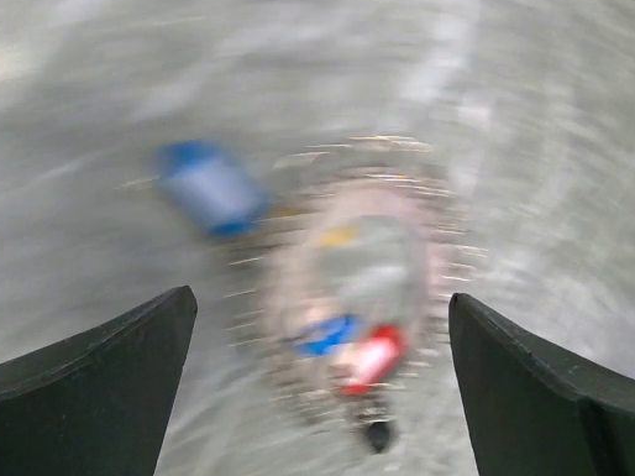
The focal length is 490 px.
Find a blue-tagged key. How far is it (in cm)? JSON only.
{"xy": [200, 177], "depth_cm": 21.5}
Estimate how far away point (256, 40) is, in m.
0.215
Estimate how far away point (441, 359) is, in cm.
33.5
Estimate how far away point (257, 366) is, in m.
0.254
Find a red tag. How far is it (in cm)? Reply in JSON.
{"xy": [382, 349], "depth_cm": 30.1}
